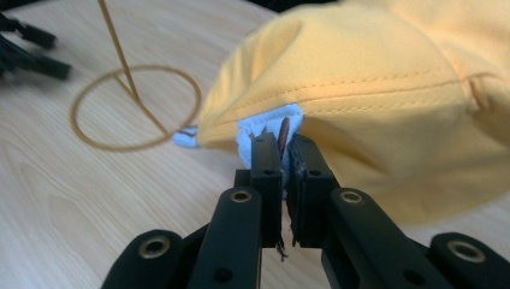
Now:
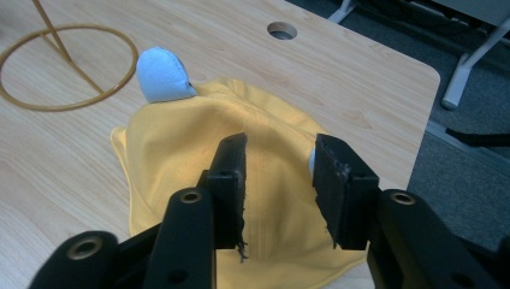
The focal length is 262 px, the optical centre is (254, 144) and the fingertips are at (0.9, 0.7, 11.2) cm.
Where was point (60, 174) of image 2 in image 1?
[124, 218]
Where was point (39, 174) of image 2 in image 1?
[104, 217]
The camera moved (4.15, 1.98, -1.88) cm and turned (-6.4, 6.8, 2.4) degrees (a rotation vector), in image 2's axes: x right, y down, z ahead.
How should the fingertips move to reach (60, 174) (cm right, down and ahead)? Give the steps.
Match in image 1: (124, 218)
Lens distortion: small
Corrected for the turn = (124, 218) rotated by (6.4, -6.8, -2.4) degrees = (90, 197)
Disparity in x = 90 - 60 = 30 px
Pixels from centre = 90 - 254 = -164 px
Depth = (focal length · move right - pixels from centre · move ahead) / disparity = (262 · 4.15 - (-164) · (-1.88)) / 30 = (1087.3 - 308.32) / 30 = 778.98 / 30 = 26.0 cm
Right of the camera ≈ -19.4 cm
Down from the camera ≈ 3.0 cm
From the fingertips = (right, down, depth) - fingertips = (-19.4, 3.0, 26.0) - (0.9, 0.7, 11.2) = (-20.3, 2.3, 14.8) cm
Between the fingers? no
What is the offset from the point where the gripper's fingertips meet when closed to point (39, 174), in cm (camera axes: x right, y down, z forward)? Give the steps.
Match in image 1: (104, 217)
Lens distortion: small, but the parallax is too slight for a reliable depth
Depth by eye ≈ 25.1 cm
Right of the camera ≈ -20.9 cm
Down from the camera ≈ 2.9 cm
From the fingertips = (right, down, depth) - fingertips = (-20.9, 2.9, 25.1) - (0.9, 0.7, 11.2) = (-21.8, 2.2, 13.9) cm
Between the fingers? no
